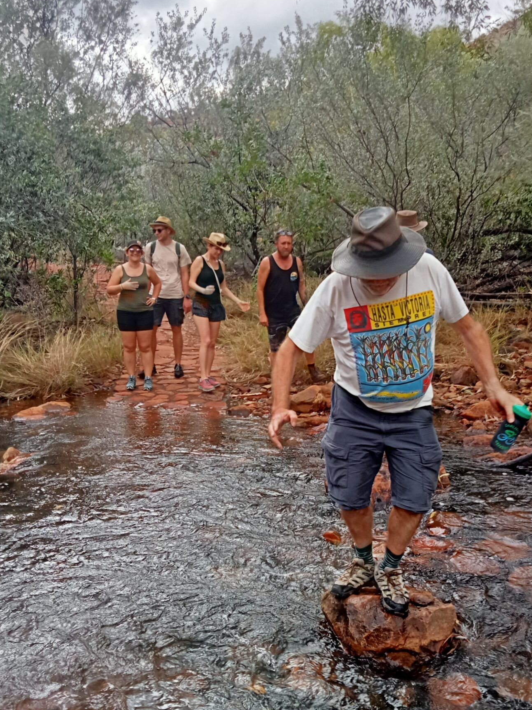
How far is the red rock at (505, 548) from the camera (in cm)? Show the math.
Edges: (478, 541), (528, 556)
Actual size ≈ 33.0 cm
Size in pixels = √((528 − 478)² + (556 − 541)²) = 52 px
Focal length ≈ 710 px
Distance = focal length × actual size ÷ size in pixels = 710 × 33.0 ÷ 52 = 450.6 cm
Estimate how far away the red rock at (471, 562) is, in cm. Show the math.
Edges: (449, 560), (501, 567)
Actual size ≈ 31.6 cm
Size in pixels = √((501 − 449)² + (567 − 560)²) = 52 px
Distance = focal length × actual size ÷ size in pixels = 710 × 31.6 ÷ 52 = 431.5 cm
